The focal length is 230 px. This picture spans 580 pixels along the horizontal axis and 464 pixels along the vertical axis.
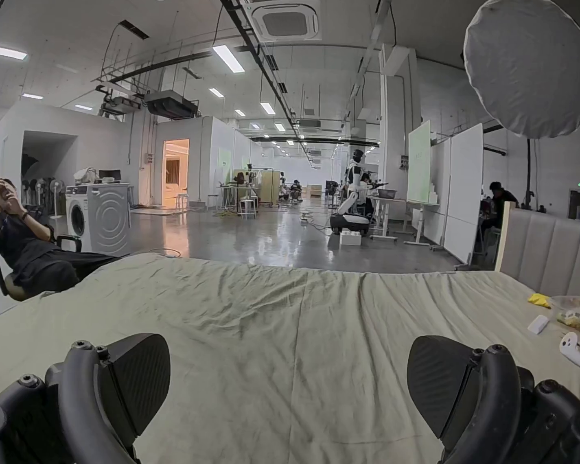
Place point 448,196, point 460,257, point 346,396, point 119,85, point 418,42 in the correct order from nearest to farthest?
1. point 346,396
2. point 460,257
3. point 448,196
4. point 418,42
5. point 119,85

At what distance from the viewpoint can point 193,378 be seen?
1.198ft

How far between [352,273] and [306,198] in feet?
20.279

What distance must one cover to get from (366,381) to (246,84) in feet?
25.903

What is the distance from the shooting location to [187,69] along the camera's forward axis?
5429 mm

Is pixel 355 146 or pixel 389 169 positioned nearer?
pixel 389 169

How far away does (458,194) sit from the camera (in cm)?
264.6

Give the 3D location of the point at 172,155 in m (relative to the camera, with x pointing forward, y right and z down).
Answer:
(6.816, -3.900, -2.519)

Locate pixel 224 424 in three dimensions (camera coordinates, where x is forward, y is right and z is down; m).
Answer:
(0.277, -0.103, 0.306)

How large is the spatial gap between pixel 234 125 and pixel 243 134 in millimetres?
474

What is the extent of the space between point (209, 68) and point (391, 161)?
5946mm

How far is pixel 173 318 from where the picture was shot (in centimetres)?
55.4

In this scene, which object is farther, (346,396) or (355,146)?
(355,146)

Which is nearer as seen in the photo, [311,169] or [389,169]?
[389,169]

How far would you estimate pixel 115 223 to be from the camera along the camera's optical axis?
6.747 feet

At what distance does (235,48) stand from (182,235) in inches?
151.42

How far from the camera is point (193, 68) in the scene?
5553 millimetres

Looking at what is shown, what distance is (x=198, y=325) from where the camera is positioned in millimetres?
542

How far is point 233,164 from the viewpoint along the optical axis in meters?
7.466

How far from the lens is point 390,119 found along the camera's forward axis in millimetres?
5162

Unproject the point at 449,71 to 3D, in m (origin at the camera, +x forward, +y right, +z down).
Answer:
(4.725, 4.771, -4.765)

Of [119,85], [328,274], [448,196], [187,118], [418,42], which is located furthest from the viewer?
[187,118]

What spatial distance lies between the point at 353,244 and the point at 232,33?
487.2 cm
